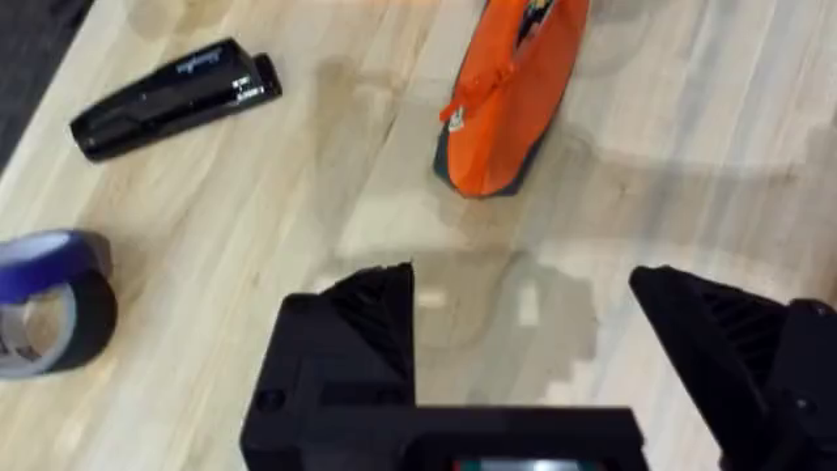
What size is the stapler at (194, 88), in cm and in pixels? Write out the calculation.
Physical size ≈ 17.5 cm
Opposite edges: (72, 133), (270, 61)
Size in the image = sqrt((270 - 72)^2 + (133 - 61)^2) = 211 px
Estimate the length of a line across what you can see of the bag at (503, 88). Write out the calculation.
Physical size ≈ 8.5 cm
Opposite edges: (459, 69), (556, 111)
Size in the image = sqrt((556 - 459)^2 + (111 - 69)^2) = 106 px
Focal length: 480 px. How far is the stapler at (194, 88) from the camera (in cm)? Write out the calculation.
Distance from the camera = focal length * physical size / size in the image = 480 * 17.5 / 211 = 39.8 cm
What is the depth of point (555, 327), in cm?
39.6
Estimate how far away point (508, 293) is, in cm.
40.2
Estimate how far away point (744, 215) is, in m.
0.402
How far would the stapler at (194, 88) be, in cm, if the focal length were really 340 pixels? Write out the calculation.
Distance from the camera = focal length * physical size / size in the image = 340 * 17.5 / 211 = 28.2 cm
